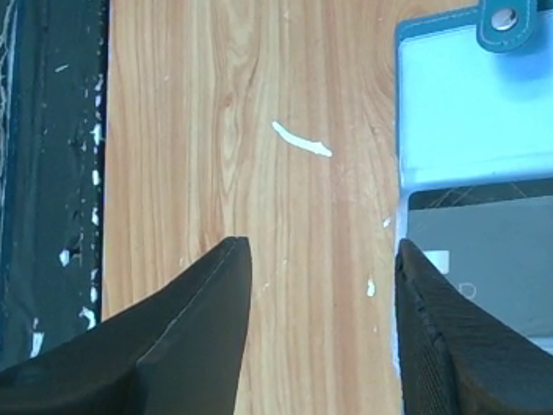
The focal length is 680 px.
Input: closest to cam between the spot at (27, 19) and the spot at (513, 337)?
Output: The spot at (513, 337).
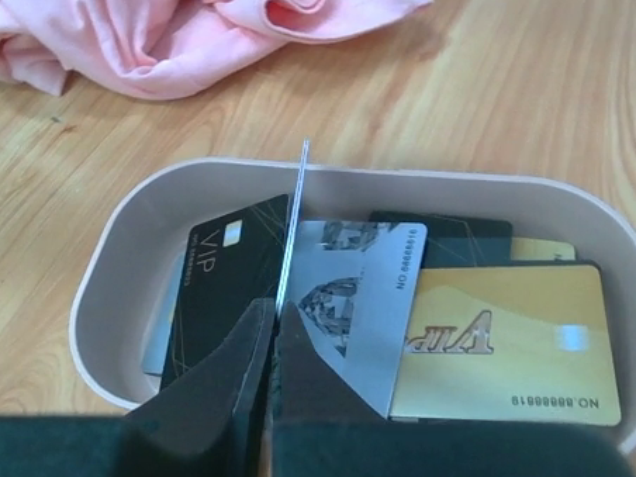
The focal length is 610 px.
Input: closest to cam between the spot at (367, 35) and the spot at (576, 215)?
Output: The spot at (576, 215).
